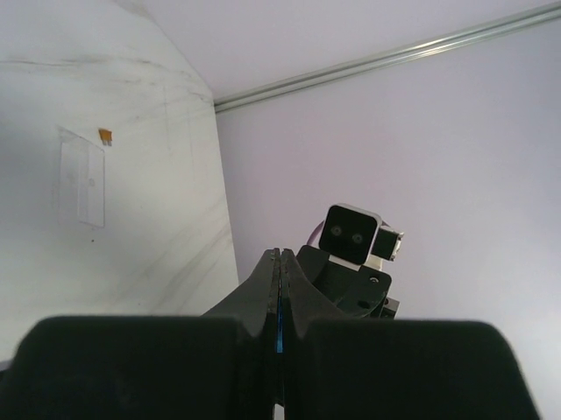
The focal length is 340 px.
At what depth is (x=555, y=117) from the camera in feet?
2.435

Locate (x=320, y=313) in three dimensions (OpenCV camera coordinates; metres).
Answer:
(0.009, 0.024, 0.079)

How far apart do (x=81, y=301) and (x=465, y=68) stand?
0.889m

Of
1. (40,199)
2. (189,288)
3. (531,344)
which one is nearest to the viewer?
(40,199)

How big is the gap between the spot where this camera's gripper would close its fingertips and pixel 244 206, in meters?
0.712

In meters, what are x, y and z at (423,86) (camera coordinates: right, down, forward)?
(0.344, -0.300, 0.815)

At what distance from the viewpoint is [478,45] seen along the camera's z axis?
0.796m

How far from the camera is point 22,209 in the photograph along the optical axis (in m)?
0.290

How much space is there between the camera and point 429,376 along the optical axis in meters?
0.030

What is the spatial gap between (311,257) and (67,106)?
12.48 inches

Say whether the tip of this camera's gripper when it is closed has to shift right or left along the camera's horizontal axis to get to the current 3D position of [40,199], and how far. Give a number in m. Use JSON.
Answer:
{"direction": "left", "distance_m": 0.212}

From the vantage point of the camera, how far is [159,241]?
0.494 m

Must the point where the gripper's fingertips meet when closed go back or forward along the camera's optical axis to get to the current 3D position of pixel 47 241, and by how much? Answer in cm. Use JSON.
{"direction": "forward", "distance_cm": 15.9}

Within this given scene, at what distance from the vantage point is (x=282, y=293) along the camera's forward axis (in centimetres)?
9.5

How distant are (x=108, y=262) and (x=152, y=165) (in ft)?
0.608

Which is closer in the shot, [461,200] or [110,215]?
[110,215]

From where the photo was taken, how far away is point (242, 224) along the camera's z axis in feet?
2.781

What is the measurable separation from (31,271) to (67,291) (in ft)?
0.135

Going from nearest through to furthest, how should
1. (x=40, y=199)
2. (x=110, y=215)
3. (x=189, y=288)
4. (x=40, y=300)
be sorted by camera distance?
(x=40, y=300), (x=40, y=199), (x=110, y=215), (x=189, y=288)

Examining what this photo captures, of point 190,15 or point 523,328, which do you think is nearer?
point 190,15

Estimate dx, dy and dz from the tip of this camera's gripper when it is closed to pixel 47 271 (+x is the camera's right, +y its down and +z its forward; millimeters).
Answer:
(-200, 36, 152)

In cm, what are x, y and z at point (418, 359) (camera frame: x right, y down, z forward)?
(1.3, 1.4, 3.1)

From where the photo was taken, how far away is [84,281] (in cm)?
34.1

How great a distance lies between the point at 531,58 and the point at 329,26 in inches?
18.41

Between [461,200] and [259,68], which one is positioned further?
[259,68]

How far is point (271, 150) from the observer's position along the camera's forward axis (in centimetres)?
87.7

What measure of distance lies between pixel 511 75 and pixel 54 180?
90.8cm
